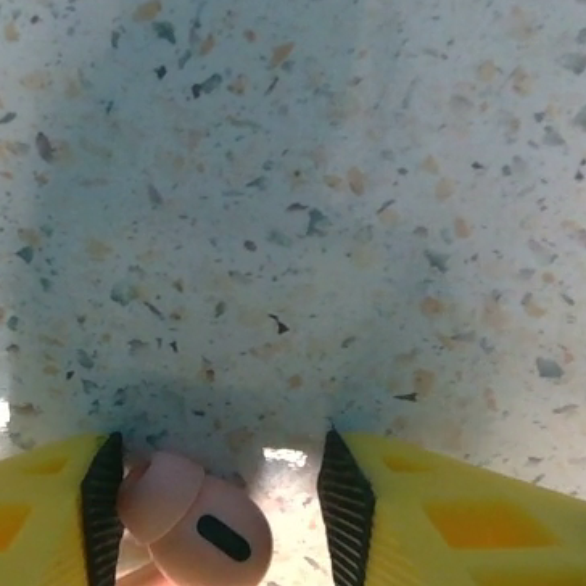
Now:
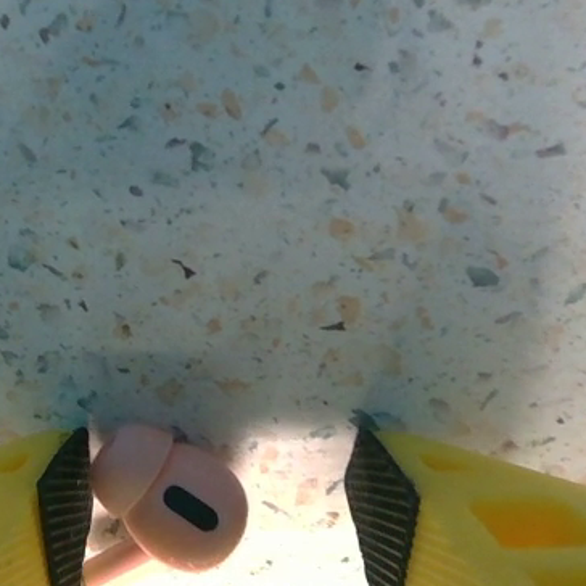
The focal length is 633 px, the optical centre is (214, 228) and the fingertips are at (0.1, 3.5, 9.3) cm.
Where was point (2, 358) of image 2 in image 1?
[82, 386]
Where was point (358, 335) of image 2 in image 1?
[427, 407]
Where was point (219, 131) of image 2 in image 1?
[340, 203]
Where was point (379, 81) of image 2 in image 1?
[491, 180]
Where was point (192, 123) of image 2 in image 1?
[316, 191]
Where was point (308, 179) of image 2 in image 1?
[411, 258]
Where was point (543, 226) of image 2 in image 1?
out of view
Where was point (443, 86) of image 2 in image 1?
[546, 193]
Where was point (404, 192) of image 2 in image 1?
[495, 282]
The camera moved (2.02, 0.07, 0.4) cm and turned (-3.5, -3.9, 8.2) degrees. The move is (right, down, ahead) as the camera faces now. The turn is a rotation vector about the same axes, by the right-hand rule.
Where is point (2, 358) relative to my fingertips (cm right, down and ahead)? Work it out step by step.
Match in image 1: (82, 386)
Lens distortion: small
With the camera's turn undone = (82, 386) rotated by (3.5, 3.9, -8.2) degrees = (148, 358)
Disparity in x = 148 − 2 = 146 px
Pixels from centre = 148 − 214 = -66 px
Depth = (focal length × move right − pixels from centre × move ahead) ÷ disparity = (633 × 2.02 − (-66) × 0.4) ÷ 146 = (1278.66 − (-26.4)) ÷ 146 = 1305.06 ÷ 146 = 8.9 cm
Right of the camera = (x − centre x) × depth ÷ focal length = (2 − 214) × 8.9 ÷ 633 = -3.0 cm
Down from the camera = (y − centre y) × depth ÷ focal length = (358 − 228) × 8.9 ÷ 633 = 1.8 cm
Offset = (right, down, depth) − fingertips = (-3.0, 1.8, 8.9) − (0.1, 3.5, 9.3) = (-3.1, -1.7, -0.4) cm
Between the fingers? maybe
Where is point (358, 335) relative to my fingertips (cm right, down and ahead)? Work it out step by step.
Match in image 1: (427, 407)
Lens distortion: small
With the camera's turn undone = (427, 407) rotated by (3.5, 3.9, -8.2) degrees = (494, 335)
Disparity in x = 494 − 358 = 136 px
Pixels from centre = 494 − 214 = 280 px
Depth = (focal length × move right − pixels from centre × move ahead) ÷ disparity = (633 × 2.02 − 280 × 0.4) ÷ 136 = (1278.66 − 112) ÷ 136 = 1166.66 ÷ 136 = 8.6 cm
Right of the camera = (x − centre x) × depth ÷ focal length = (358 − 214) × 8.6 ÷ 633 = 2.0 cm
Down from the camera = (y − centre y) × depth ÷ focal length = (335 − 228) × 8.6 ÷ 633 = 1.5 cm
Offset = (right, down, depth) − fingertips = (2.0, 1.5, 8.6) − (0.1, 3.5, 9.3) = (1.9, -2.0, -0.7) cm
Between the fingers? no
